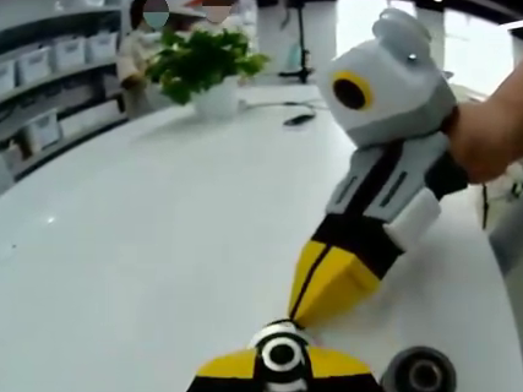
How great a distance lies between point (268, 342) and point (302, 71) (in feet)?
6.959

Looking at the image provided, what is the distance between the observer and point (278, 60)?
13.872ft

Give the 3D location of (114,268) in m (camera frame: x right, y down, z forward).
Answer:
(-0.139, 0.062, 0.209)

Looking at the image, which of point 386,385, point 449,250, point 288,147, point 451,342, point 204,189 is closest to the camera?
point 386,385

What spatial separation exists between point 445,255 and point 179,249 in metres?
0.240

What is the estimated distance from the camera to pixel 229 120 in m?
0.713

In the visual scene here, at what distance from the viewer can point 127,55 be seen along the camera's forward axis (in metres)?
1.240

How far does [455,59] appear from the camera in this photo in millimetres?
3079

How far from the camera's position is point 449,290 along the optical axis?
0.494ft

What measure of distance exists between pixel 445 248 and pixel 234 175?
0.896ft

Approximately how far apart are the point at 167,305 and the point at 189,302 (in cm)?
1.7

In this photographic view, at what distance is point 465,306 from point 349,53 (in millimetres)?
190

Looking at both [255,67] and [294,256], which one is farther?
[255,67]

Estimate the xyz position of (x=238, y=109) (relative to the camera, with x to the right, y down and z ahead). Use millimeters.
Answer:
(-83, -302, 873)

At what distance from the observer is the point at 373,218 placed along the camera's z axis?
12.3cm

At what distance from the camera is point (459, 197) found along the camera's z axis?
26.6cm

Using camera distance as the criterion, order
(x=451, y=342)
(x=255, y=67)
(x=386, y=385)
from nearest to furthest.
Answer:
(x=386, y=385)
(x=451, y=342)
(x=255, y=67)

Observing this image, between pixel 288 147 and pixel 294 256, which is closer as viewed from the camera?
pixel 294 256

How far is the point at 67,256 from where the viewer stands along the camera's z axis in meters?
0.229

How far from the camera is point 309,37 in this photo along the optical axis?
404.6 centimetres

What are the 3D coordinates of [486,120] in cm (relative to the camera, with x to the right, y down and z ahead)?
(15.1, -5.9, 12.3)

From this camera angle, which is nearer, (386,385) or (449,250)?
(386,385)

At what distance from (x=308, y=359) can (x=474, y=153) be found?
0.161 meters
